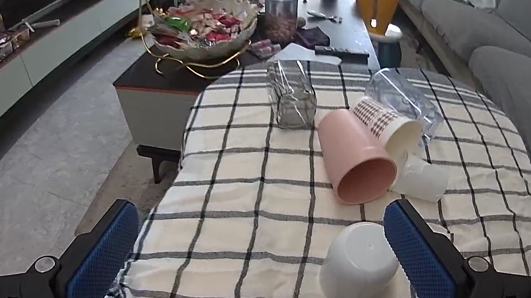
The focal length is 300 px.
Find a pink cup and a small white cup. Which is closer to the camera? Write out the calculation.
Pink cup: pixel (365, 183), depth ≈ 32.4 cm
Small white cup: pixel (360, 263), depth ≈ 20.1 cm
Comparison: 20.1 < 32.4
Closer to the camera: small white cup
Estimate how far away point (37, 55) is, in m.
1.15
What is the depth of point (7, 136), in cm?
108.7
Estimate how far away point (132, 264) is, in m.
0.26
